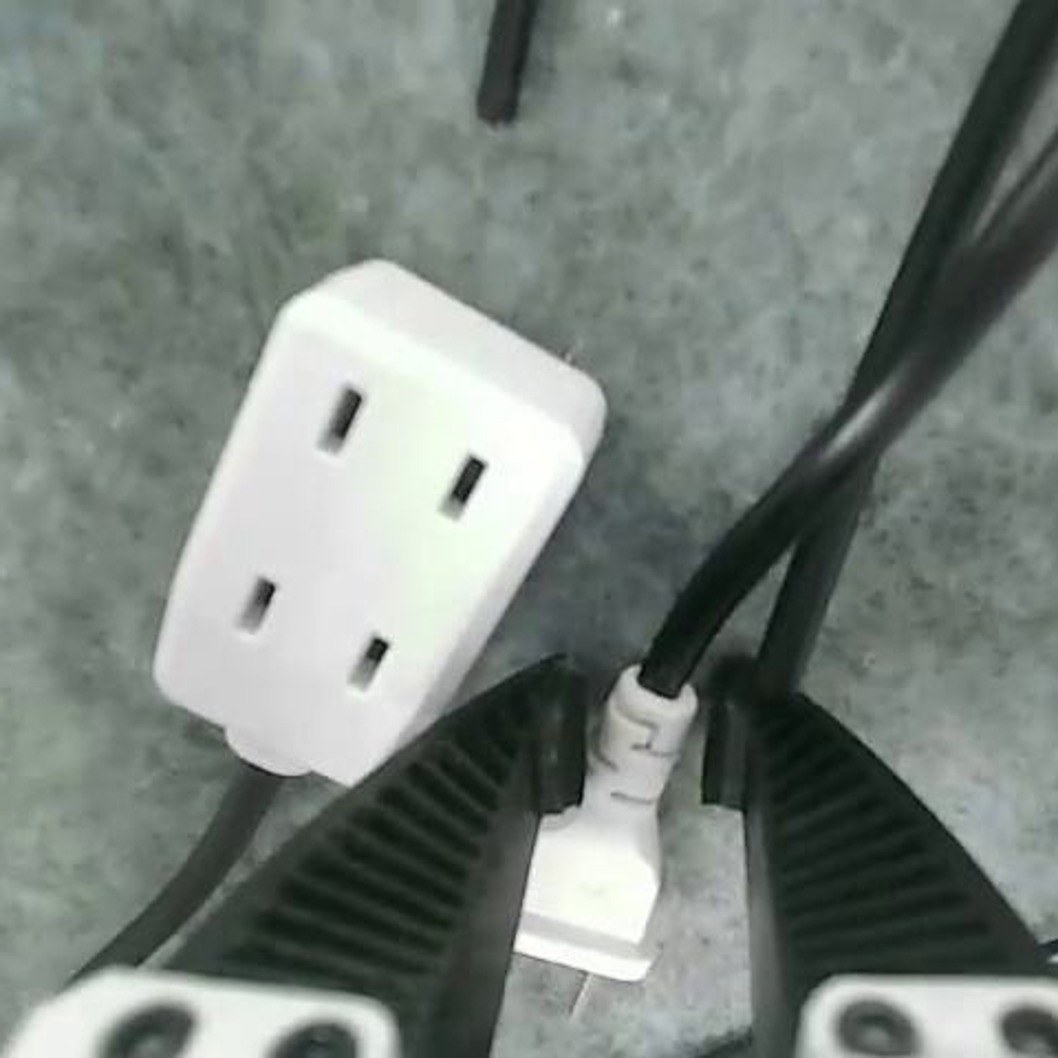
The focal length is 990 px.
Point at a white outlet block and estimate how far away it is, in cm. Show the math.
Location: (384, 516)
Edge pixels: (218, 461), (506, 605)
Span in the image = √((506 - 218)² + (605 - 461)²) = 322 px
Actual span ≈ 2.9 cm
Depth = focal length × actual span / span in the image = 990 × 2.9 / 322 = 8.9 cm
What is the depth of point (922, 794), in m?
0.12
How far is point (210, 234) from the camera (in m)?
0.10
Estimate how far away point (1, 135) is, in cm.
9.9
